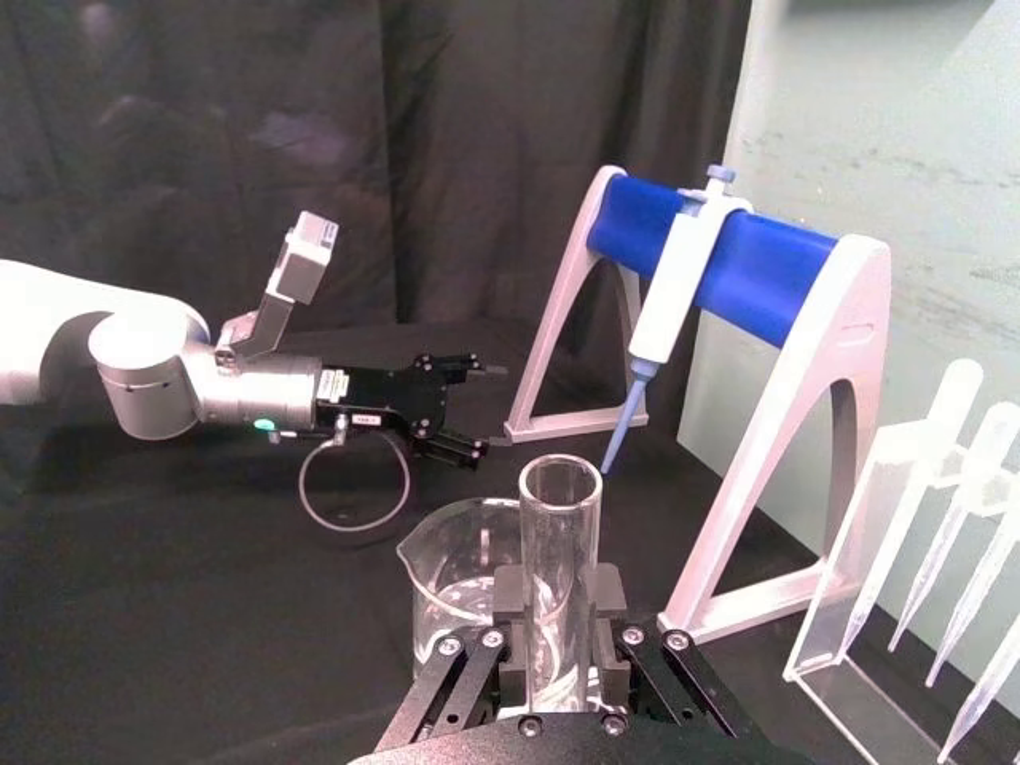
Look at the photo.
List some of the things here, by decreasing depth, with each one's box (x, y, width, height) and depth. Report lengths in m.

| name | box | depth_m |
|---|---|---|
| clear glass beaker | [397, 497, 124, 176] | 0.360 |
| white pipette | [926, 478, 94, 209] | 0.302 |
| white pipette | [889, 402, 131, 248] | 0.301 |
| white pipette | [838, 359, 145, 301] | 0.299 |

